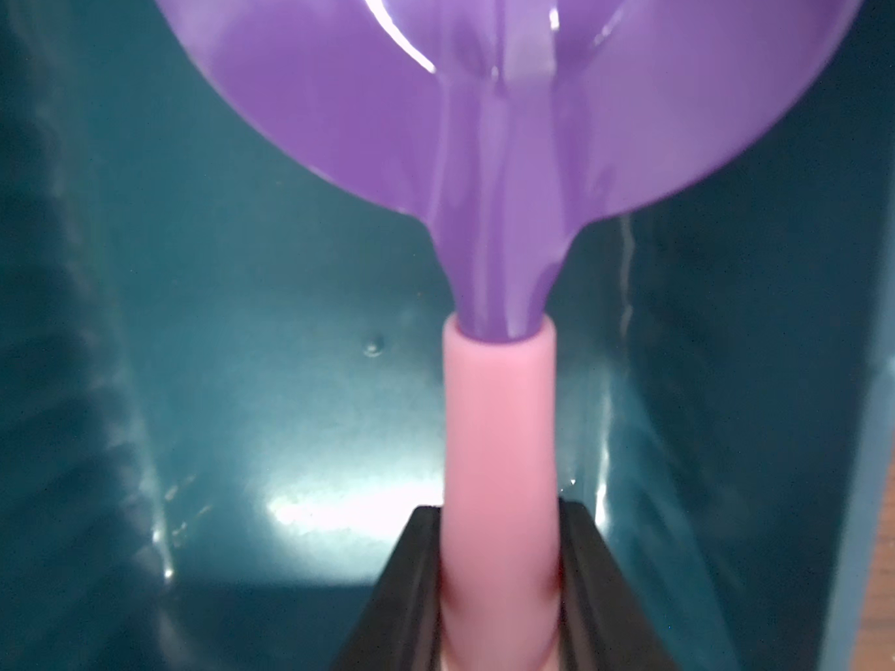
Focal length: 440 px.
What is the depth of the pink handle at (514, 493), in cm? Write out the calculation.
Physical span ≈ 1.9 cm
Endpoints: (444, 493), (557, 493)
Span in pixels = 557 − 444 = 113 px
Distance = focal length × physical span ÷ span in pixels = 440 × 1.9 ÷ 113 = 7.4 cm
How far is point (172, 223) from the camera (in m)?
0.112
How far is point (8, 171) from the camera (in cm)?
10.1
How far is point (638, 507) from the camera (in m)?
0.124
